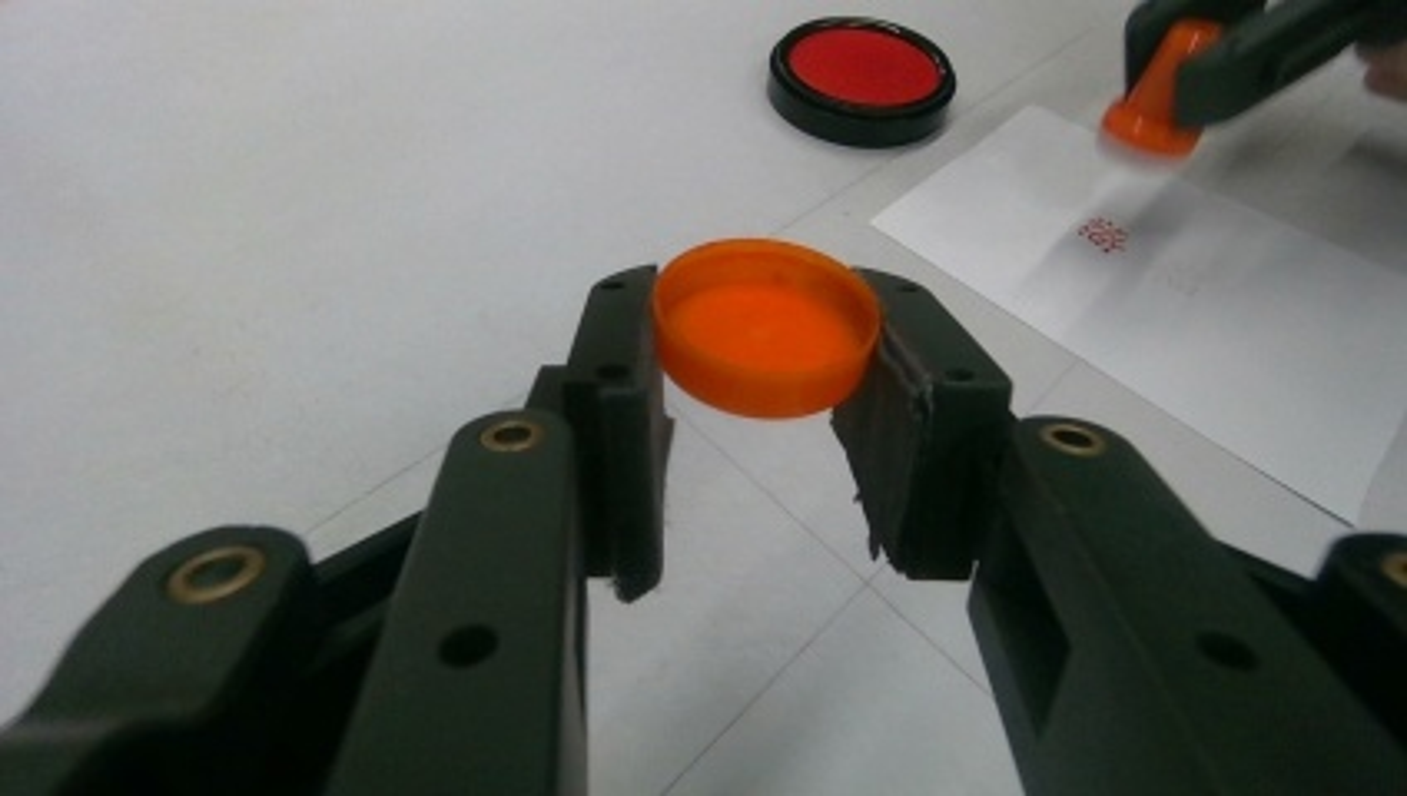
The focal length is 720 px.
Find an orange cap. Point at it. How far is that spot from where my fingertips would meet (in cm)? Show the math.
Where the fingertips would meet: pixel (735, 367), depth ~ 10.8 cm
Orange cap: pixel (768, 323), depth ~ 10.3 cm
Forward = object depth - fingertip depth = 10.3 - 10.8 = -0.5 cm
Right of the fingertips ~ 0.4 cm
Down from the fingertips ~ -0.6 cm
Distance = sqrt(forward**2 + right**2 + down**2) = sqrt((-0.5)**2 + 0.4**2 + (-0.6)**2) = 0.9 cm
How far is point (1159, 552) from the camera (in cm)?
6.3
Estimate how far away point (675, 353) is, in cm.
9.7
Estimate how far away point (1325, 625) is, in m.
0.064
